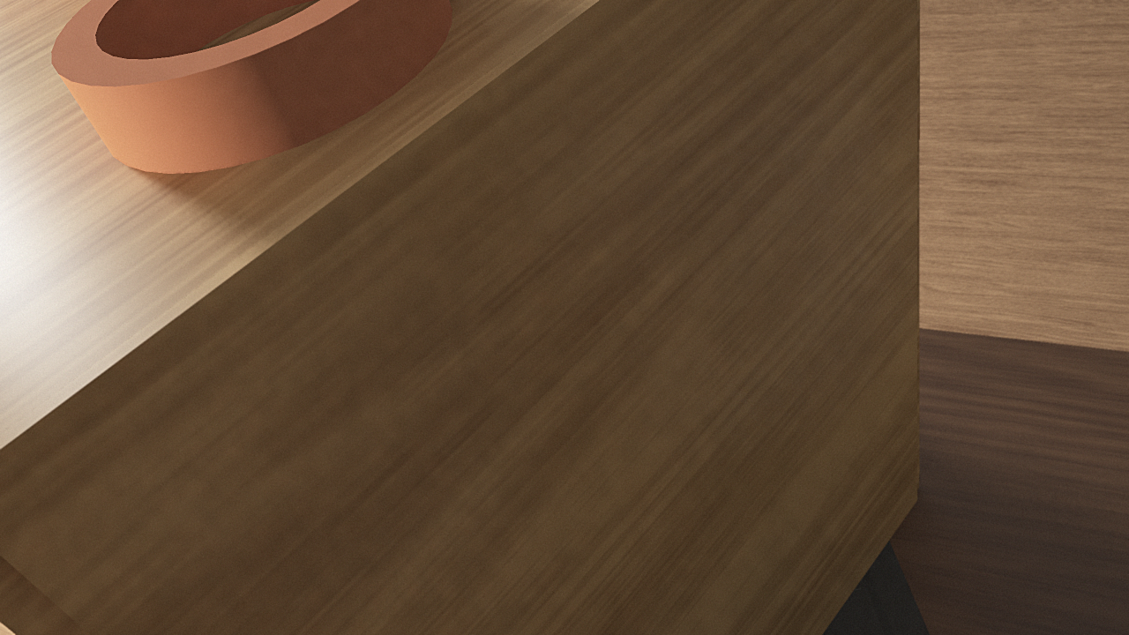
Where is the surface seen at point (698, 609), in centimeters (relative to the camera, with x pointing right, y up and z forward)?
(5.6, -12.2, 40.8)

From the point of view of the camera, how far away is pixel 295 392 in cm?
21.6

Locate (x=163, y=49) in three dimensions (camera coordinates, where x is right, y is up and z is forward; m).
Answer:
(-0.114, 0.076, 0.276)

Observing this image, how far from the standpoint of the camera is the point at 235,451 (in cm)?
21.0

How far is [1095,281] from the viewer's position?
5.684ft

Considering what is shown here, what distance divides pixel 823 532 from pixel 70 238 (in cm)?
37.8

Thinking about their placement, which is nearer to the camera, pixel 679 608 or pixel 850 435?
pixel 679 608

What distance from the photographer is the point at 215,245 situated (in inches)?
8.06

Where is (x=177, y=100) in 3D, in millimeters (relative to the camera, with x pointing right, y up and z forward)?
(-86, 48, 217)

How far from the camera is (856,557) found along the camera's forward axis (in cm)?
53.5

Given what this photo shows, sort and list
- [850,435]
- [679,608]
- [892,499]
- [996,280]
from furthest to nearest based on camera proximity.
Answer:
[996,280], [892,499], [850,435], [679,608]

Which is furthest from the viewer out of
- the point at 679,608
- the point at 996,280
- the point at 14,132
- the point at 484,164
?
the point at 996,280

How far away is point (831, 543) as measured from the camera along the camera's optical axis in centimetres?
49.8

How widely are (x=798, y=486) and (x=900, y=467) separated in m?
0.124

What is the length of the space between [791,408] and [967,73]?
2146 mm

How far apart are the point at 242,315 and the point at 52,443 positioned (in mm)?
42

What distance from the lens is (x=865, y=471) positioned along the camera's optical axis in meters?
0.500

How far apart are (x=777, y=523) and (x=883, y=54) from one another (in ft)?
0.678

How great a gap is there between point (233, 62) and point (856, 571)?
452mm

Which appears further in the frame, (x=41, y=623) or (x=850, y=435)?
(x=850, y=435)

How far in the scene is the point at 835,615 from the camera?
0.541 meters

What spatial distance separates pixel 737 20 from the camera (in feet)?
0.952
